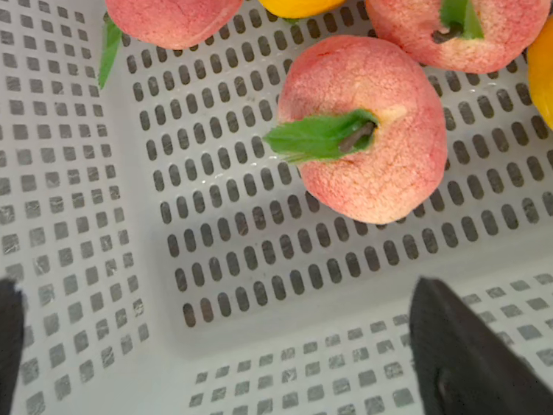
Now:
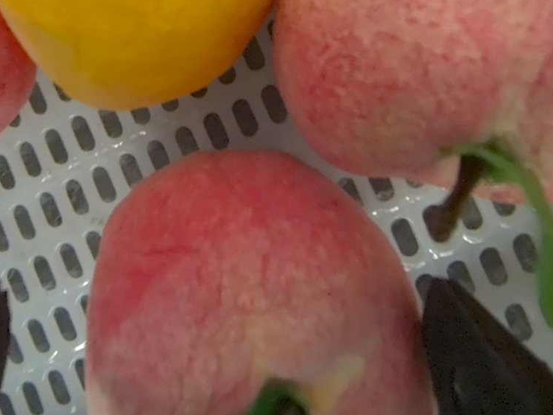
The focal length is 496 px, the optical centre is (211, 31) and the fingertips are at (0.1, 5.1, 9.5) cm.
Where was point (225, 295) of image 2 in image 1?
[347, 67]
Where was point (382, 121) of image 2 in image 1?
out of view
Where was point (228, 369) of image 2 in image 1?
[345, 93]
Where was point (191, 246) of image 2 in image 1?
[335, 51]
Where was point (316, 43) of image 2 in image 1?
out of view
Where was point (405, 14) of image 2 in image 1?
out of view
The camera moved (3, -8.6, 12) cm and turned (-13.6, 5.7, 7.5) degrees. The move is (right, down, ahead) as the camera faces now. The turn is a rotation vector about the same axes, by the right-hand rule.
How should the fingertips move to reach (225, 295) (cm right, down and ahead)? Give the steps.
Same point in image 1: (347, 67)
Lens distortion: small
With the camera's turn undone = (347, 67) rotated by (13.6, -5.7, -7.5) degrees = (292, -66)
Disparity in y = -66 − 295 = -361 px
Pixels from centre = -66 − 31 = -97 px
Depth = (focal length × move down − pixels from centre × move ahead) / disparity = (496 × (-8.6) − (-97) × 12) / (-361) = (-4265.6 − (-1164)) / (-361) = -3101.6 / (-361) = 8.6 cm
Right of the camera ≈ 0.2 cm
Down from the camera ≈ 4.3 cm
From the fingertips = (right, down, depth) − fingertips = (0.2, 4.3, 8.6) − (0.1, 5.1, 9.5) = (0.1, -0.8, -0.9) cm
Would closing now pinch that exact spot? maybe
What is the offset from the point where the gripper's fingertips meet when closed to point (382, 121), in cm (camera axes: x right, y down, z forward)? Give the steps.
Same point in image 1: out of view, so can't triangulate
Depth by eye ≈ 8.2 cm
Right of the camera = (x − centre x) × depth / focal length = (382 − 211) × 8.2 / 496 = 2.8 cm
Down from the camera = (y − centre y) × depth / focal length = (121 − 31) × 8.2 / 496 = 1.5 cm
From the fingertips = (right, down, depth) − fingertips = (2.8, 1.5, 8.2) − (0.1, 5.1, 9.5) = (2.7, -3.6, -1.3) cm
Would closing now pinch that exact spot? no
